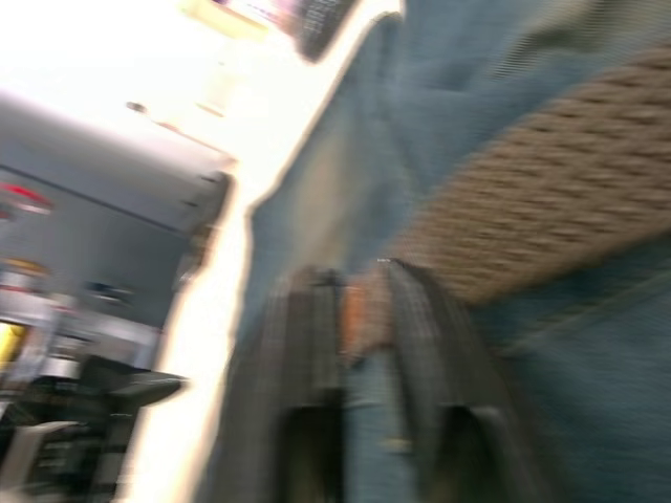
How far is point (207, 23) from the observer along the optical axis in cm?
57.3

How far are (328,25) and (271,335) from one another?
53.1 cm

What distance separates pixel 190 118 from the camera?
753 millimetres

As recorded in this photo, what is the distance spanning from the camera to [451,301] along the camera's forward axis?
0.07 meters

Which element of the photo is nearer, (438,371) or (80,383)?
(438,371)

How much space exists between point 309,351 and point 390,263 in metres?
0.03

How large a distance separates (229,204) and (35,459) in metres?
0.55

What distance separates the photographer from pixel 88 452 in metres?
0.25

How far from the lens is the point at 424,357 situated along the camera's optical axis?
63 millimetres

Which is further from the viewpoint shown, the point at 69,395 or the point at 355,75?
the point at 355,75

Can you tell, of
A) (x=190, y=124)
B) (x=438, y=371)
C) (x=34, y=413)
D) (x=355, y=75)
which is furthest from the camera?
(x=190, y=124)

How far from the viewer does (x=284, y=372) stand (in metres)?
0.06

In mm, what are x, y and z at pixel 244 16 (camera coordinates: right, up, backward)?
(-126, 320, -568)

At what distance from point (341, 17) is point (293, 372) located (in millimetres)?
501

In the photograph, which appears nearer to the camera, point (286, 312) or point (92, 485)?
point (286, 312)

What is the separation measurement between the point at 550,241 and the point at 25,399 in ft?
0.95

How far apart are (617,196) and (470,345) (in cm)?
4.8

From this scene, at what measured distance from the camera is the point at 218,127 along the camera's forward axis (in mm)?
759

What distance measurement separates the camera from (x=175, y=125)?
0.75 meters

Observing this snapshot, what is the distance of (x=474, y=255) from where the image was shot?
0.10 metres

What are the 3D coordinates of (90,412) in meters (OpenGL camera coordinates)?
(-0.152, -0.102, -0.253)

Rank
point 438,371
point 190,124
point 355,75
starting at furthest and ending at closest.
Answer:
point 190,124 → point 355,75 → point 438,371

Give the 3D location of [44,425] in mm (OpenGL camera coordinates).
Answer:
(-167, -103, -234)
